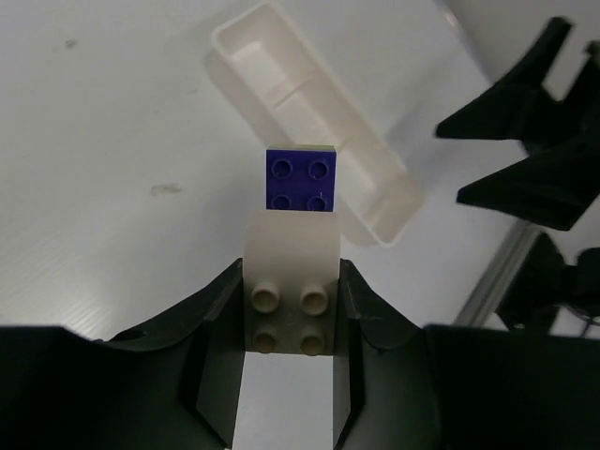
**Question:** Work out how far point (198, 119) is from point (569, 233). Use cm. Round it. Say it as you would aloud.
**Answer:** sixty-seven centimetres

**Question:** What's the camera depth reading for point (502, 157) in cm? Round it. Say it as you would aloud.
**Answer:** sixty-three centimetres

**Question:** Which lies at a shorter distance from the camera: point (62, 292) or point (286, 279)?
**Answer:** point (286, 279)

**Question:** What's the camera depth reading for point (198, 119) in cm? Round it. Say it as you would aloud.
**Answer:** forty centimetres

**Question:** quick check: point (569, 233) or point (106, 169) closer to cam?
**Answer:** point (106, 169)

